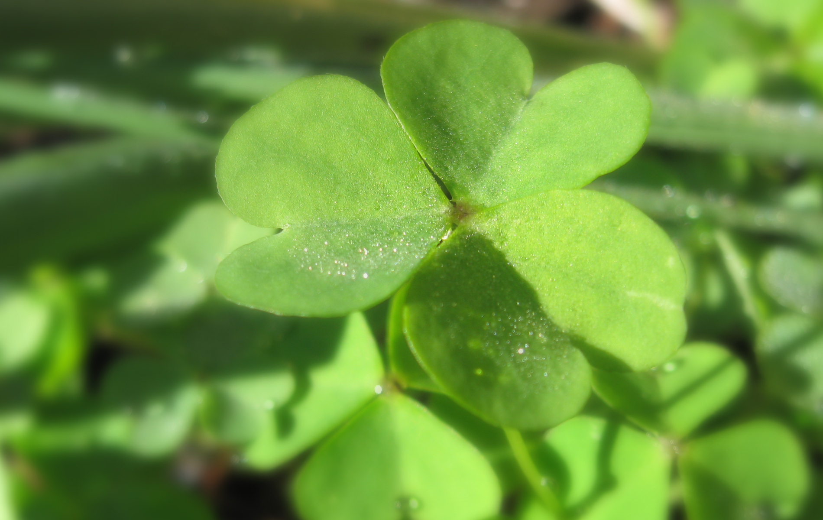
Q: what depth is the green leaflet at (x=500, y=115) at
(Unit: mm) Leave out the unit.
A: 57
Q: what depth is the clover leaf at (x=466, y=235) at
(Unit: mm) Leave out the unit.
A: 55
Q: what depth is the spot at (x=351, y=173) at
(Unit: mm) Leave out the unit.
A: 55
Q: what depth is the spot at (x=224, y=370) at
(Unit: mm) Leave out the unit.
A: 71
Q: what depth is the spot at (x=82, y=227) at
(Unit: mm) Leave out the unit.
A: 78
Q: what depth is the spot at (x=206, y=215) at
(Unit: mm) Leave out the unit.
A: 76
